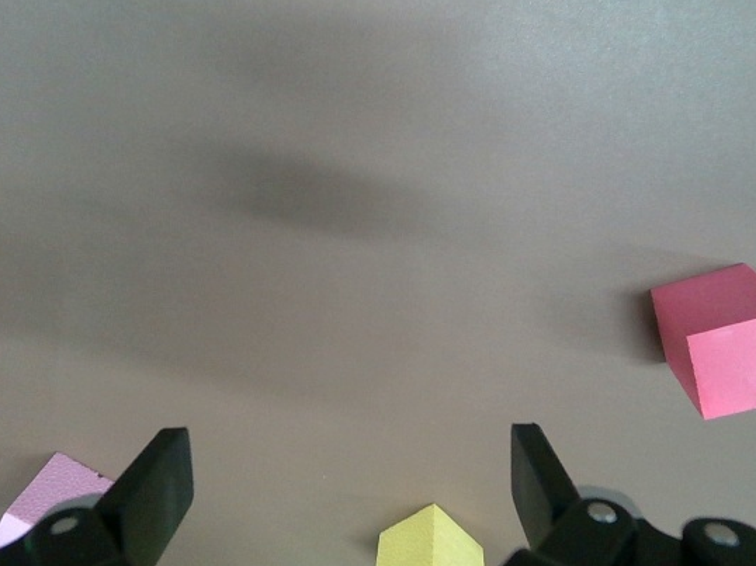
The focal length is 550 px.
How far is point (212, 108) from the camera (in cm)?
33.2
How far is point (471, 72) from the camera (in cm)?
31.2
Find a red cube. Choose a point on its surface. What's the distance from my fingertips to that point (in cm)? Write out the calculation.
Where the fingertips would meet: at (352, 433), depth: about 16.4 cm
Red cube: at (731, 341), depth: about 29.9 cm
Ahead = object depth - fingertip depth = 29.9 - 16.4 = 13.5 cm
Right of the fingertips: about 20.1 cm
Down from the fingertips: about -0.1 cm
Distance = sqrt(ahead^2 + right^2 + down^2) = sqrt(13.5^2 + 20.1^2 + (-0.1)^2) = 24.2 cm
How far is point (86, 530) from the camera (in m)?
0.100
